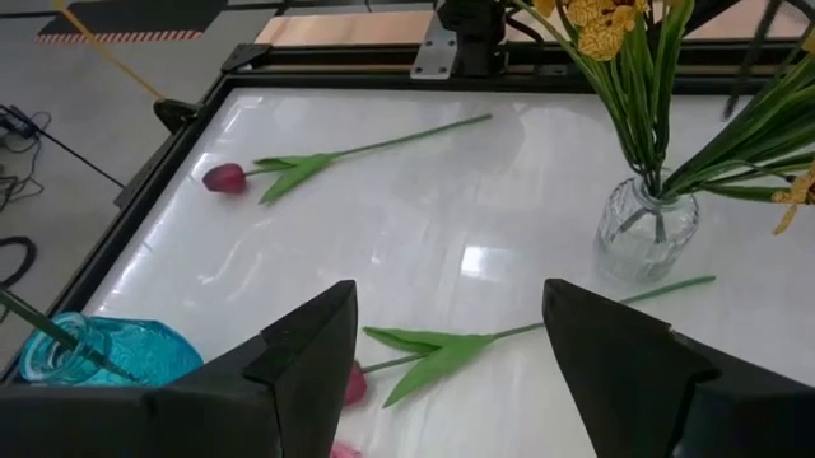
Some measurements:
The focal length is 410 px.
Robot, how far up or down in your own frame do you need to shift to line up with the dark tulip at 420,350?
Answer: 15.5 cm down
How far forward of the tool tip is the dark tulip at 420,350, along the tool axis?
Answer: 19.5 cm
